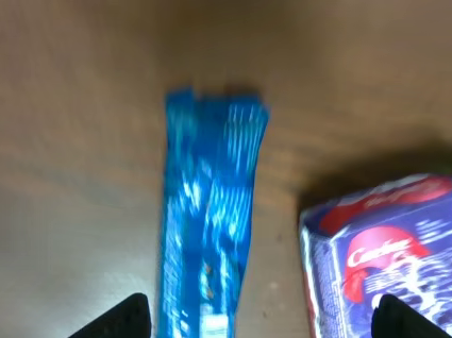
hmm, the purple pack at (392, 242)... left of my hand or right?
right

Can you tell how far the purple pack is from the camera in inches? Leave out the unit.
8.0

